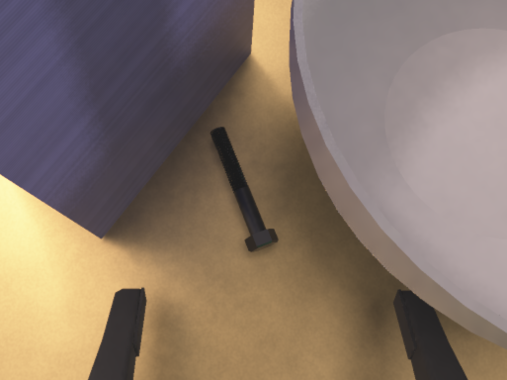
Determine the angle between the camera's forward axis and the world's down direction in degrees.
Approximately 14°
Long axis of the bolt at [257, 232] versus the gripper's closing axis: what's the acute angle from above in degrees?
Approximately 69°
